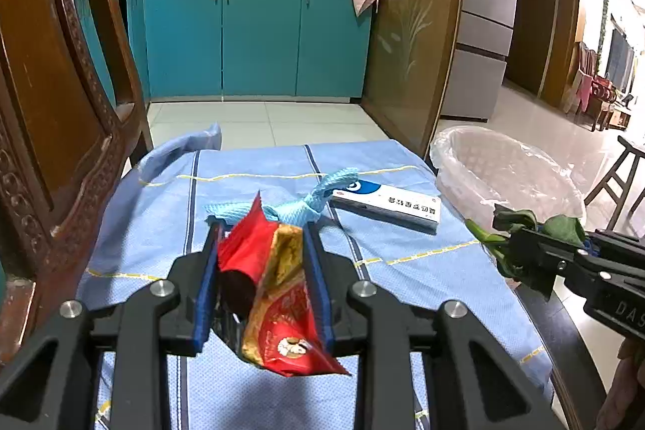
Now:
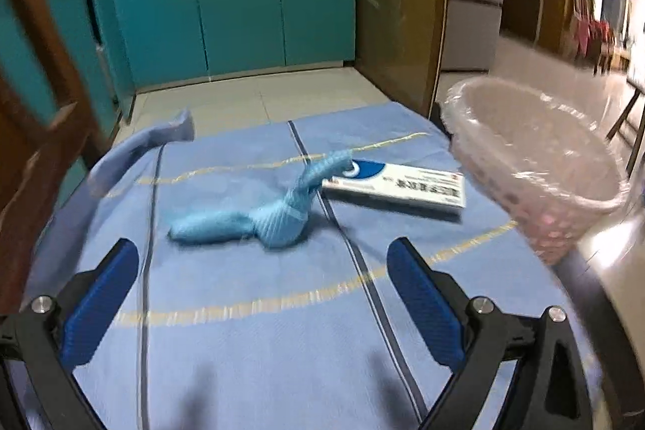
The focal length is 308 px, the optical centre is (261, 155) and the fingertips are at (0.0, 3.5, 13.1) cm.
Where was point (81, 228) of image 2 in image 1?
[128, 207]
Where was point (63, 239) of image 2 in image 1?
[115, 213]
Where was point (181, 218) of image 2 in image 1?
[218, 208]
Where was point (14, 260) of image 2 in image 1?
[89, 220]
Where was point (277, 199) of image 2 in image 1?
[297, 200]
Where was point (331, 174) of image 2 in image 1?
[339, 186]
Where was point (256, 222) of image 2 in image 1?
[280, 216]
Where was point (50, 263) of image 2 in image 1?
[106, 230]
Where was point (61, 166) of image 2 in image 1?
[123, 154]
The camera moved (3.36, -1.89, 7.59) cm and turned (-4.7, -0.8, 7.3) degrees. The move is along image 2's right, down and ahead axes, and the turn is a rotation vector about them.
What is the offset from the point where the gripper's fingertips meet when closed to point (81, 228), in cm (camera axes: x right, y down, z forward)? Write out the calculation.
Match in image 1: (128, 207)
Lens distortion: too large to triangulate
Depth ≈ 25.4 cm
Right of the camera ≈ -17.3 cm
Down from the camera ≈ 7.1 cm
Offset = (right, down, depth) - fingertips = (-17.3, 7.1, 25.4) - (0.0, 3.5, 13.1) = (-17.3, 3.6, 12.3) cm
Between the fingers? no
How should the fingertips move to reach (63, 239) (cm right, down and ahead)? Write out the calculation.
Match in image 1: (115, 213)
Lens distortion: too large to triangulate
Depth ≈ 23.2 cm
Right of the camera ≈ -18.2 cm
Down from the camera ≈ 7.7 cm
Offset = (right, down, depth) - fingertips = (-18.2, 7.7, 23.2) - (0.0, 3.5, 13.1) = (-18.2, 4.2, 10.1) cm
Between the fingers? no
